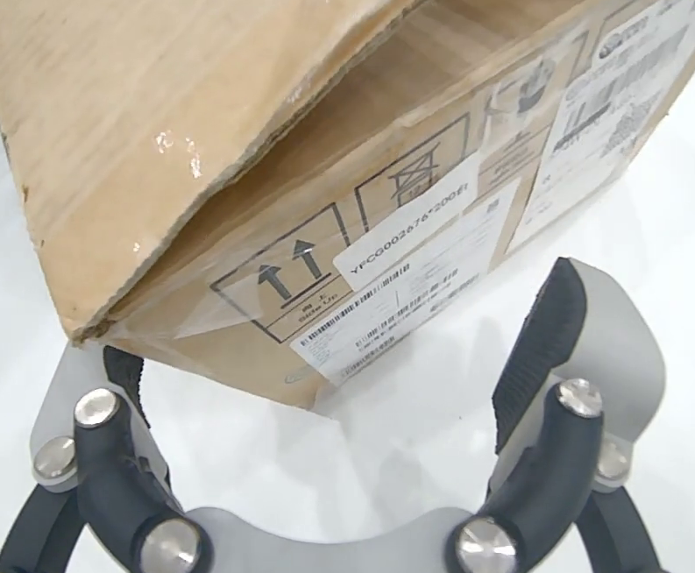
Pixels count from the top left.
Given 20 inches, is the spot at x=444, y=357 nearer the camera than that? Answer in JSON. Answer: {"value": true}
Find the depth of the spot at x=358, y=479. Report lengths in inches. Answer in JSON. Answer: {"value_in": 8.8}
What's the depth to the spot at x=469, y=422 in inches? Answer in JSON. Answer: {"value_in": 8.8}
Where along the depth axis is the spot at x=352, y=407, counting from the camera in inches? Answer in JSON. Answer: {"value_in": 9.2}
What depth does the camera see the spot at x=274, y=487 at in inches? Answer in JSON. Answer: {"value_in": 9.0}
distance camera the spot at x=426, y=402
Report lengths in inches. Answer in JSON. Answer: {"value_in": 9.0}
